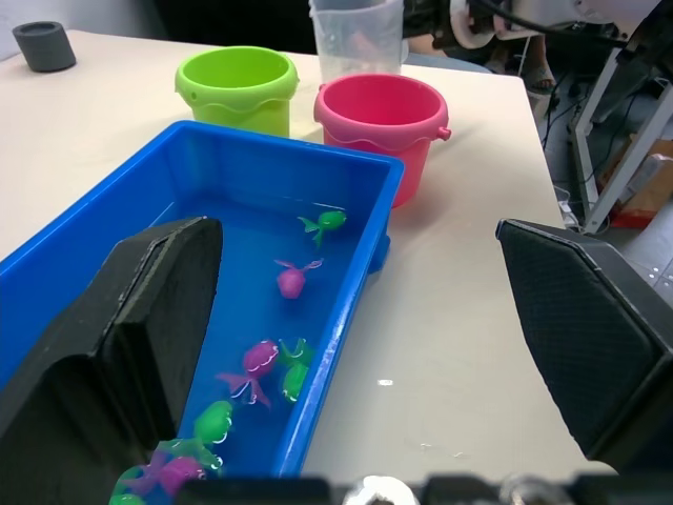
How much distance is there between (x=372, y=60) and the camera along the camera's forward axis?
432mm

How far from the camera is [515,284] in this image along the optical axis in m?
0.093

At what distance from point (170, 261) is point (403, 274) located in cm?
28.6

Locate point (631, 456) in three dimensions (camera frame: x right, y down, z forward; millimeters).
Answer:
(46, 32, 61)

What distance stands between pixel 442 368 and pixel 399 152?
17.5 centimetres

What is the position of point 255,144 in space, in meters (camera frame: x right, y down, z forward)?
(-0.064, -0.083, 0.340)

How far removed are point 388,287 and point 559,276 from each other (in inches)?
10.06

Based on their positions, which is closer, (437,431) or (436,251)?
(437,431)

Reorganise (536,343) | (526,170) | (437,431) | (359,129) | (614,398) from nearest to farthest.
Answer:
1. (614,398)
2. (536,343)
3. (437,431)
4. (359,129)
5. (526,170)

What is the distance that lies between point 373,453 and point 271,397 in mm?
67

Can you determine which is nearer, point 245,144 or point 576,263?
point 576,263

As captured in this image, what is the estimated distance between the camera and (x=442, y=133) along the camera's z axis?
34.7 centimetres

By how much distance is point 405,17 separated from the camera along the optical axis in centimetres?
40.7

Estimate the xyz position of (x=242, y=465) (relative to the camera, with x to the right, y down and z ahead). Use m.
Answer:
(-0.047, 0.114, 0.211)

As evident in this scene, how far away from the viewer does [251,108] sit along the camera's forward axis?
0.387 m

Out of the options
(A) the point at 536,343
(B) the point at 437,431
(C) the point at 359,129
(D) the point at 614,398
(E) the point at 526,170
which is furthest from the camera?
(E) the point at 526,170

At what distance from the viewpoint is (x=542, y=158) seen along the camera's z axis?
488 millimetres

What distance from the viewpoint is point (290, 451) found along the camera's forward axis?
162mm

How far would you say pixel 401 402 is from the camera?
0.258 metres

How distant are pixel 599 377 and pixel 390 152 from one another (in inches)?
11.58

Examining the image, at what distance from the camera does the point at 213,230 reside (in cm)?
9.2

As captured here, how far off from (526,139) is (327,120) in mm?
301
